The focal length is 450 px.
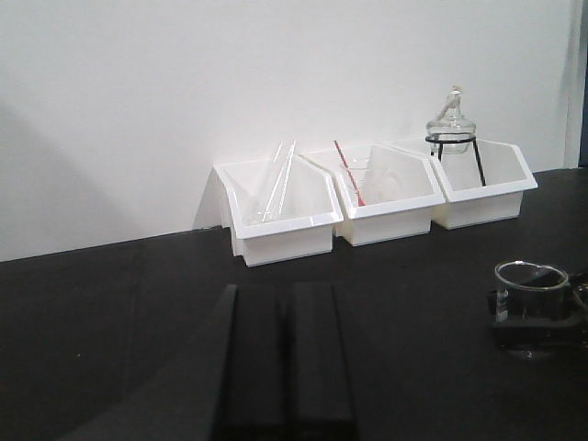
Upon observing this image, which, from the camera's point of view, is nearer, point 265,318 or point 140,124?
point 265,318

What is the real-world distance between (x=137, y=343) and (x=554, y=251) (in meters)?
0.53

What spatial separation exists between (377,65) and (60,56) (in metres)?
0.53

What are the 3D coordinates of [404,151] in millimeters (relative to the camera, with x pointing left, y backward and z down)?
(-203, -761, -82)

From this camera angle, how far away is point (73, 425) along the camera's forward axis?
369 mm

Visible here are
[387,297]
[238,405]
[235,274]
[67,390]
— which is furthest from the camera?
[235,274]

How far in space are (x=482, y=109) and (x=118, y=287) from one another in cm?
74.6

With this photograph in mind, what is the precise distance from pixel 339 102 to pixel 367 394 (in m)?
0.79

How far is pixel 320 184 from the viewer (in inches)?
26.36

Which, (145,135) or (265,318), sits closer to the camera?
(265,318)

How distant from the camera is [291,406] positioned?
7.5 cm

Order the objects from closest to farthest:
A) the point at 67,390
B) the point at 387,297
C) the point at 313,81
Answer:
the point at 67,390 → the point at 387,297 → the point at 313,81

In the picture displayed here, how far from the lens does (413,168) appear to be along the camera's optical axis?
0.71 meters

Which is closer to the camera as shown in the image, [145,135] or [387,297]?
[387,297]

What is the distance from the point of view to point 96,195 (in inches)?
29.82

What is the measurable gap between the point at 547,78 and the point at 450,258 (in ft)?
1.82

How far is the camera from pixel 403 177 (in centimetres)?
74.0

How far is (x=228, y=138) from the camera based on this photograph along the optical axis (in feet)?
2.59

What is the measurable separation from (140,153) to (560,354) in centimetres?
63.7

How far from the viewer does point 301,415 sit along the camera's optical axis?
72 mm

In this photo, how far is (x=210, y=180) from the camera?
80.1 centimetres

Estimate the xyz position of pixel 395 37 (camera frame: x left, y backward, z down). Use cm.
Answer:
(-20.2, -82.4, -29.4)

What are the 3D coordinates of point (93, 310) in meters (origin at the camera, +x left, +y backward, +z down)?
(0.230, -0.554, 0.135)
